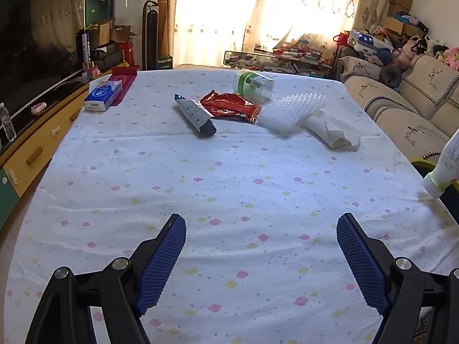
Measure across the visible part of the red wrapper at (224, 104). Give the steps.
True span ≈ 11.0 cm
Edge pixels: (200, 100), (259, 110)
Apparent span = √((259 − 200)² + (110 − 100)²) = 60 px
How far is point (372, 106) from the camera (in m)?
1.564
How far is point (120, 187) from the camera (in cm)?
22.1
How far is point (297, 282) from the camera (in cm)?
17.3
